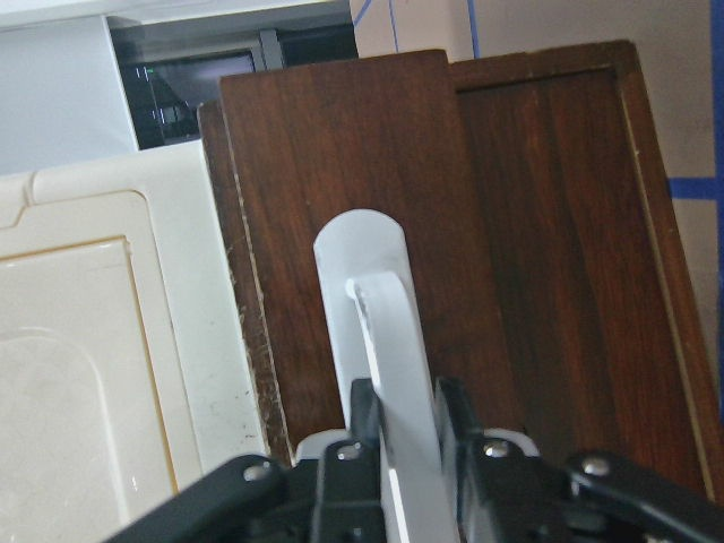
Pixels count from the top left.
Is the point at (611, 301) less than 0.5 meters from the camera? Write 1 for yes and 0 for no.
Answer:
1
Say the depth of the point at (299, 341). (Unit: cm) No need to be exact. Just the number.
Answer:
17
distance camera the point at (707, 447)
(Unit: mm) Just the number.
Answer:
244
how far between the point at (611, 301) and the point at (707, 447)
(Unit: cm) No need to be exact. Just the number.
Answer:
8
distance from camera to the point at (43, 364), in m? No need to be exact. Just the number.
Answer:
0.22
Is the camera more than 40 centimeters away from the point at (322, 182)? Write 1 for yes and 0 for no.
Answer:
0
